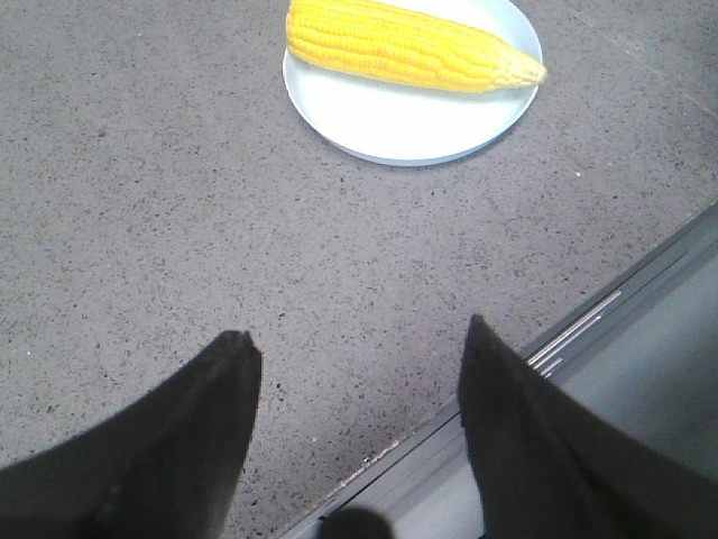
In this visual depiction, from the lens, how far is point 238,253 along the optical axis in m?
0.350

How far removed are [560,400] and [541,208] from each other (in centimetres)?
27.9

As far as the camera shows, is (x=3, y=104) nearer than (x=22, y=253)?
No

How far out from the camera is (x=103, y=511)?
0.061 m

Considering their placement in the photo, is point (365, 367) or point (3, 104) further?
point (3, 104)

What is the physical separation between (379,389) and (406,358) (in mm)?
23

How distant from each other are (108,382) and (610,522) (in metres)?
0.306

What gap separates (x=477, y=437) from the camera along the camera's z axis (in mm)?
109

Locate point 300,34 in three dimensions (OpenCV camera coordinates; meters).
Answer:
(-0.041, -0.146, 0.383)

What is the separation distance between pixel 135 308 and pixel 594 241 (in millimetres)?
282

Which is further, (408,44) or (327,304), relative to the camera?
(408,44)

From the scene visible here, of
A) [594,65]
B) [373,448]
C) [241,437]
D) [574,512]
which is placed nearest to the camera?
[574,512]

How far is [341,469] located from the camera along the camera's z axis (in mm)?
284

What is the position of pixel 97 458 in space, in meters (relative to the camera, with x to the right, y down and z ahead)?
(-0.033, 0.027, 0.070)

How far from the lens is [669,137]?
371 mm

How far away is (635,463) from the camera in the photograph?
0.236 ft

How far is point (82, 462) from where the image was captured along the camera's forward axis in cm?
6.9

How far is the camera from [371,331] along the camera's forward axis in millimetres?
319

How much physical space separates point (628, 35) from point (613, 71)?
0.134 ft

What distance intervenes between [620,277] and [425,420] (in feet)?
0.469

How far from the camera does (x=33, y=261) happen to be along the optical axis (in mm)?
356

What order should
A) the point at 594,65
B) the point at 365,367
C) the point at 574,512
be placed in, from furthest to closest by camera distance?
the point at 594,65
the point at 365,367
the point at 574,512

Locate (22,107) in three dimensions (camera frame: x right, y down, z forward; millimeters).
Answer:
(-257, -104, 423)
